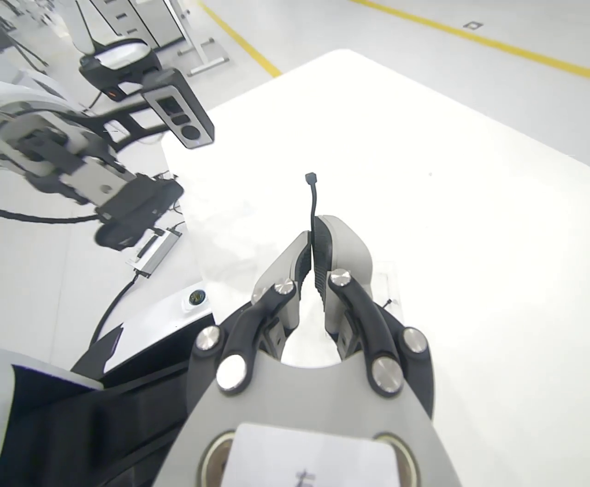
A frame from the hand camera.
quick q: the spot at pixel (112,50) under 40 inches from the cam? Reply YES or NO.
NO
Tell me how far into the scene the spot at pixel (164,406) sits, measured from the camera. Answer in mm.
~510 millimeters
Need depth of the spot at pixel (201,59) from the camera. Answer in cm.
~224.9 centimeters
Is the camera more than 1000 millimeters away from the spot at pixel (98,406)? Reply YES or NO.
NO
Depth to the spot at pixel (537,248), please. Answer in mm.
~268 millimeters
